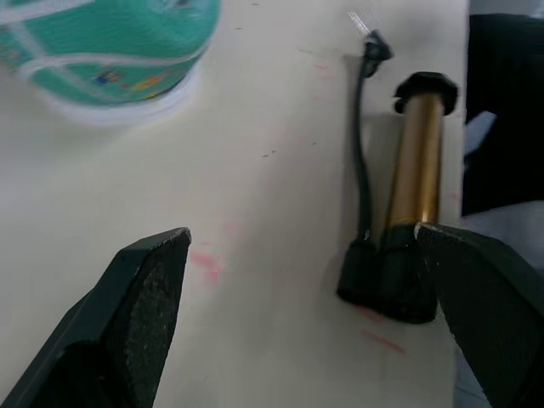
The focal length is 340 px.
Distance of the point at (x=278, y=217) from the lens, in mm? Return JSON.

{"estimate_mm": 187}

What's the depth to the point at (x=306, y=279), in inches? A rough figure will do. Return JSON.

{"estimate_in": 7}

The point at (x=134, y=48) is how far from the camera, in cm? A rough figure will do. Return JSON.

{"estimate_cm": 16}

